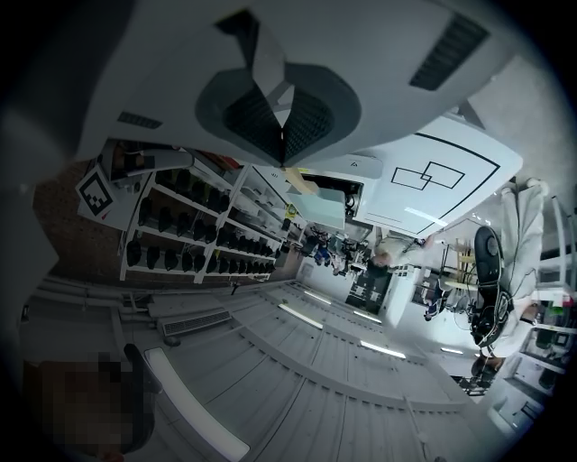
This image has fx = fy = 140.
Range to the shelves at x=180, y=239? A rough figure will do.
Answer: 5 feet
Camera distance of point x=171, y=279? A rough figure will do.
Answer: 6 feet
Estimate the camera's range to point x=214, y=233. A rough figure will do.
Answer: 6 feet
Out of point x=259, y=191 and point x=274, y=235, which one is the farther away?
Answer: point x=274, y=235
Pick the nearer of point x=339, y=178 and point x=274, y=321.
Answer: point x=339, y=178
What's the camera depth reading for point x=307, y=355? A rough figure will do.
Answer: 7 feet
